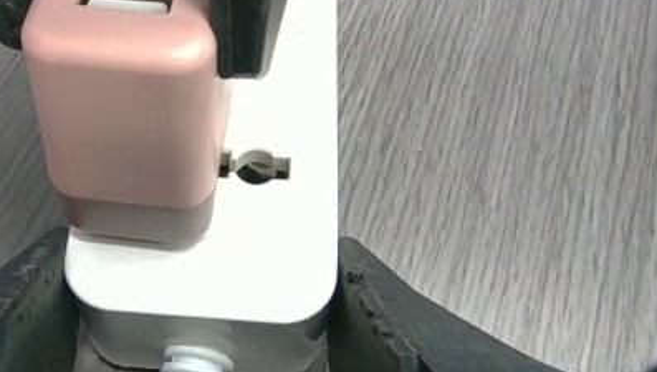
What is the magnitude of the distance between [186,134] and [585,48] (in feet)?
0.485

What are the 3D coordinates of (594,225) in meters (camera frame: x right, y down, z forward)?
(0.062, 0.009, 0.183)

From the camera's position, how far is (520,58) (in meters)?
0.205

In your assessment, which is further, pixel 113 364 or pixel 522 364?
pixel 113 364

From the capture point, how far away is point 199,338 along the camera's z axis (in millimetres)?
126

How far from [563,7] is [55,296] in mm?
166

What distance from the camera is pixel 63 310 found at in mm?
124

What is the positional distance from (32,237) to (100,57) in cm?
8.8

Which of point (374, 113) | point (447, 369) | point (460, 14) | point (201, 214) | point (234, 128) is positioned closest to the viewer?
point (447, 369)

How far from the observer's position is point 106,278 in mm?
119

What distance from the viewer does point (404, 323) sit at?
0.323 feet

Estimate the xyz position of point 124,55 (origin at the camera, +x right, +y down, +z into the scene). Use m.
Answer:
(-0.025, -0.016, 0.086)

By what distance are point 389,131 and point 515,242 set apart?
40mm

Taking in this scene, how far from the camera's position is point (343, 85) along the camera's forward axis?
0.192 meters

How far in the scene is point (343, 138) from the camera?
0.606 feet

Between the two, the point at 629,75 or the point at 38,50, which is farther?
the point at 629,75

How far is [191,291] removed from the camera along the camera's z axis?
0.392 feet

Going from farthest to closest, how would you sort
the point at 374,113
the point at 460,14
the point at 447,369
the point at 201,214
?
the point at 460,14, the point at 374,113, the point at 201,214, the point at 447,369

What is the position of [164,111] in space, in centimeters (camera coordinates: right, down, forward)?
(-2.2, -1.0, 9.2)

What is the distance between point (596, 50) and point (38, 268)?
0.163 metres

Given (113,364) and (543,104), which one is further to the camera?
(543,104)

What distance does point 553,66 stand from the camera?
0.675 feet
